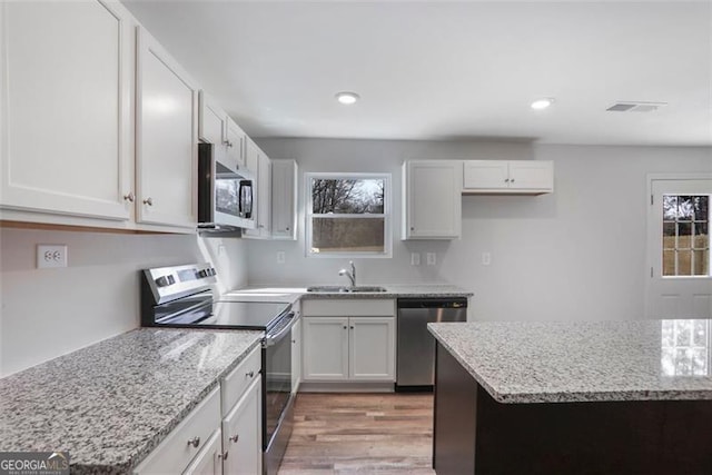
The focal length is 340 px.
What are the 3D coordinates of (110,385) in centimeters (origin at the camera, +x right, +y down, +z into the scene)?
(-73, 44, 102)

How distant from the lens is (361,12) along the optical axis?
5.22ft

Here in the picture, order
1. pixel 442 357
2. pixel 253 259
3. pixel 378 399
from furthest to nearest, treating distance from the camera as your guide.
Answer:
pixel 253 259
pixel 378 399
pixel 442 357

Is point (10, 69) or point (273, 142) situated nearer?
point (10, 69)

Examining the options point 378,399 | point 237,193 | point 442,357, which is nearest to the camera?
point 442,357

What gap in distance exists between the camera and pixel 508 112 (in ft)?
9.20

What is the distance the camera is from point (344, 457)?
2096 millimetres

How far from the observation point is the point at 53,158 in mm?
888

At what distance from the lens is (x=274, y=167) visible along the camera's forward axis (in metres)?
3.26

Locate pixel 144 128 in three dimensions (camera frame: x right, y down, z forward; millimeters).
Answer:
(-770, -396, 1242)

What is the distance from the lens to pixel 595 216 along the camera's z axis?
369 cm

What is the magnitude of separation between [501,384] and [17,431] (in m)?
1.23

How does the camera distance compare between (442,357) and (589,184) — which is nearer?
(442,357)

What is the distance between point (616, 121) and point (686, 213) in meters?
1.70

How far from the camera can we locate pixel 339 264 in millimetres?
3572

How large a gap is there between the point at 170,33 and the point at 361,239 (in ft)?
7.84

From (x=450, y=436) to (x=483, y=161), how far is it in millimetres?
2532

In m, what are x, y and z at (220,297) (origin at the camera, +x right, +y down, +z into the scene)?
(-1.06, 0.47, 2.68)

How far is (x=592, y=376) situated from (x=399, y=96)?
207cm

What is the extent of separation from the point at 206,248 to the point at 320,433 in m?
1.56

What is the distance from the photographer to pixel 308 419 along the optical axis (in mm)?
2535

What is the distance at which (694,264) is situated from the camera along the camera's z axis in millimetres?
3719

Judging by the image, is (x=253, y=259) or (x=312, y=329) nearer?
(x=312, y=329)
